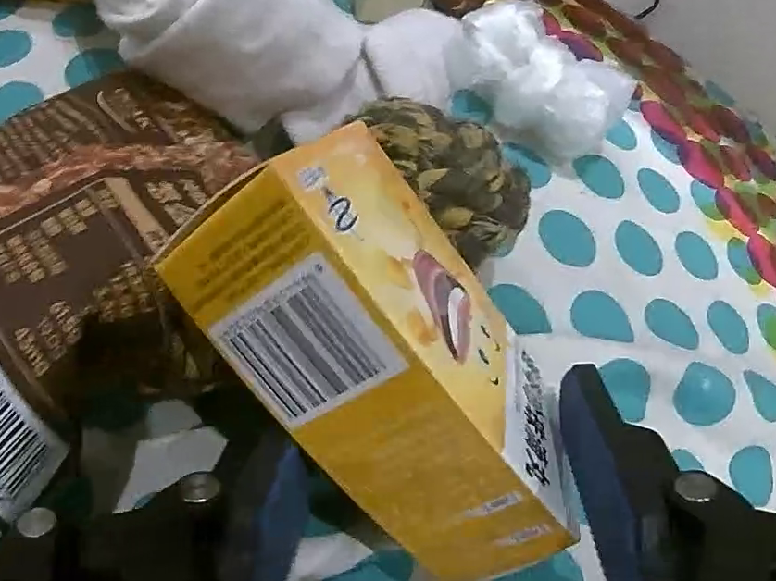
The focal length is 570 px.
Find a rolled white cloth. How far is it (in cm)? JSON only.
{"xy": [234, 19], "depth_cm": 13.4}
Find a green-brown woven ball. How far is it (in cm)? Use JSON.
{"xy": [446, 157], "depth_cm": 14.1}
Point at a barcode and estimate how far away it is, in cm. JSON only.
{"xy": [354, 336], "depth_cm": 8.4}
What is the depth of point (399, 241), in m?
0.100
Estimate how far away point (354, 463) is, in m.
0.091
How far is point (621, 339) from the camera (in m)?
0.187
